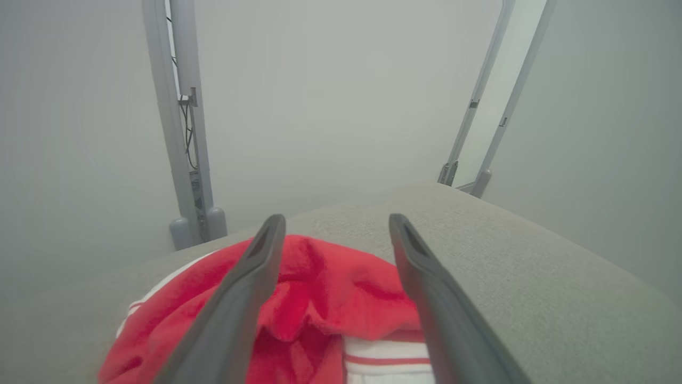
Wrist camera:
Let me know the depth of the surface at (467, 366).
[a] 4.3 inches
[b] 2.1 inches
Answer:
b
Let me know the depth of the surface at (480, 162).
[a] 45.9 inches
[b] 22.3 inches
Answer:
a
Let me know the depth of the surface at (506, 18).
[a] 7.7 inches
[b] 3.7 inches
[c] 15.9 inches
[d] 32.6 inches
Answer:
d
